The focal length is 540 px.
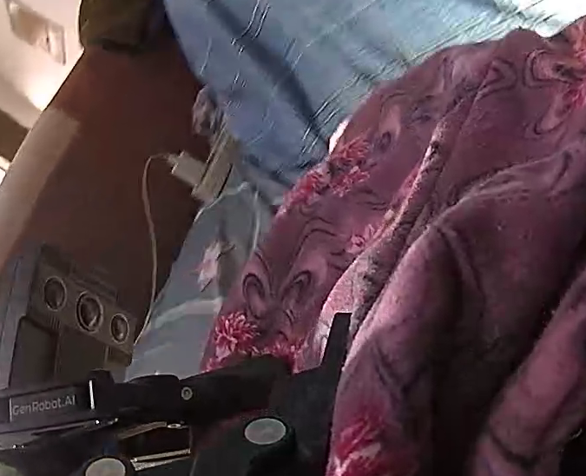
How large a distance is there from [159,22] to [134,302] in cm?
50.5

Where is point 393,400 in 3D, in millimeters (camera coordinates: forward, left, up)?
(74, -14, -24)

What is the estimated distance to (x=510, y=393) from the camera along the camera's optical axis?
0.07 m

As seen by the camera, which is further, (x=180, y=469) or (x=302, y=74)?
(x=302, y=74)

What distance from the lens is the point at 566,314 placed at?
7.1 centimetres

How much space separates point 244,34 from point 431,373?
0.67 meters

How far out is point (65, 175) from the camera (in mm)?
892

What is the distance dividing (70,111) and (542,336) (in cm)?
99.0

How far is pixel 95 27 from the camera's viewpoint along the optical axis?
95.9 cm

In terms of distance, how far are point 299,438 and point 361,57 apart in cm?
50.9

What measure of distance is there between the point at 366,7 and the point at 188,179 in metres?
0.52

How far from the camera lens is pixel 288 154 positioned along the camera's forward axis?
0.77 m

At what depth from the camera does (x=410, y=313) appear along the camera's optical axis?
79 millimetres

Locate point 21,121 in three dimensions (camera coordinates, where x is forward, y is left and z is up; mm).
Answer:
(2602, 1512, 579)

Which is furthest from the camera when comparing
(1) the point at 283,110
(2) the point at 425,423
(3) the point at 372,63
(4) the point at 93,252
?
(4) the point at 93,252

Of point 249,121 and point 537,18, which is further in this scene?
point 249,121

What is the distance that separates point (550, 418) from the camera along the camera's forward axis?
0.07 m

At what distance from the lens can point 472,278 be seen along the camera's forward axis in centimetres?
7.9

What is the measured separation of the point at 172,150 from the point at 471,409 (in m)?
0.92

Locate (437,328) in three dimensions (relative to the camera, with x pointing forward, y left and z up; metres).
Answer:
(0.078, -0.021, -0.014)

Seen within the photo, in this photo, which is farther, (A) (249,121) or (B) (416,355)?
(A) (249,121)

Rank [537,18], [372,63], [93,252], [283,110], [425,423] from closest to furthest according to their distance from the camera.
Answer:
[425,423]
[537,18]
[372,63]
[283,110]
[93,252]

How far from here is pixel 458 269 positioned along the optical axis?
0.263 feet
